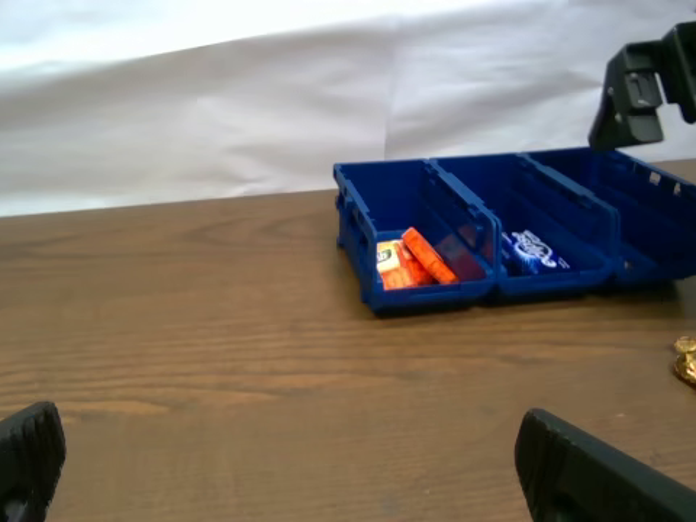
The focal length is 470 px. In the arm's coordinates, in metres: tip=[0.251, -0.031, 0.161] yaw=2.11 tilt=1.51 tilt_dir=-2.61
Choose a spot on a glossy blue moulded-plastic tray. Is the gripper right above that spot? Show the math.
Glossy blue moulded-plastic tray: pixel (598, 219)
Going straight down, the gripper lands: below the picture
Error right in the picture ≈ 0.240 m
Error up in the picture ≈ 0.297 m
Picture right, in the arm's axes = (cos(yaw), sin(yaw)) = (cos(2.11), sin(2.11)) = (-0.513, 0.858)
Picture up, in the arm's axes = (-sin(yaw), cos(yaw)) = (-0.858, -0.513)
Move = error right × picture right + error up × picture up = 0.240 × (-0.513, 0.858) + 0.297 × (-0.858, -0.513) = (-0.378, 0.054) m
New position = tip + move = (0.251, -0.031) + (-0.378, 0.054) = (-0.127, 0.023) m
Length of the move = √((-0.378)² + 0.054²) = 0.382 m
Lined up (within 0.02 m)? 0.382 ≥ 0.02, so no
